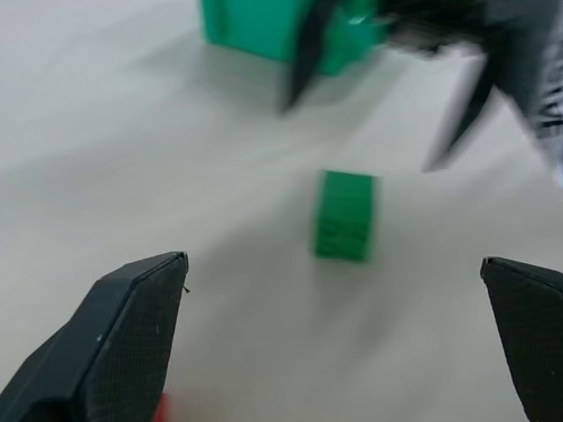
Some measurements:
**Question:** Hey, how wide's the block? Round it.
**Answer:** around 3 centimetres

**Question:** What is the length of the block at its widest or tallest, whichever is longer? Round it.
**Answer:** around 6 centimetres

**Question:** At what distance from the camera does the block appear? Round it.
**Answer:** around 26 centimetres

